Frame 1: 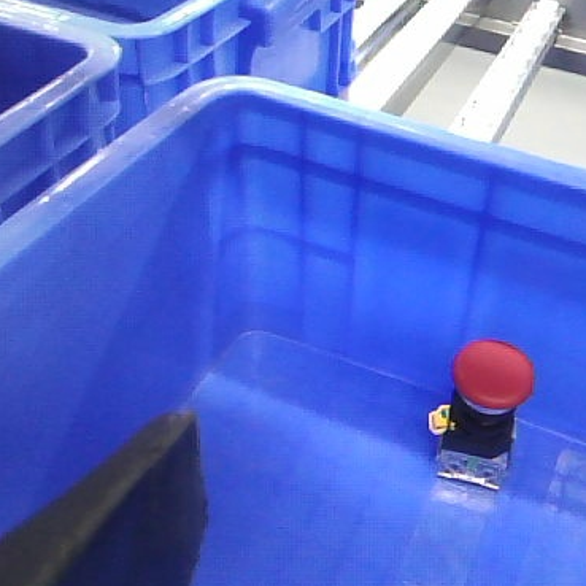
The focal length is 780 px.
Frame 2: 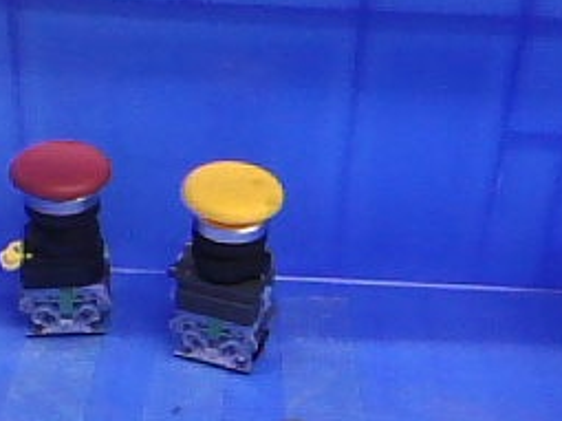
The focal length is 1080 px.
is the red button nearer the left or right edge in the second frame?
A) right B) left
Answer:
B
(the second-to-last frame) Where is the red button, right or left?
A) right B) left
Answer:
A
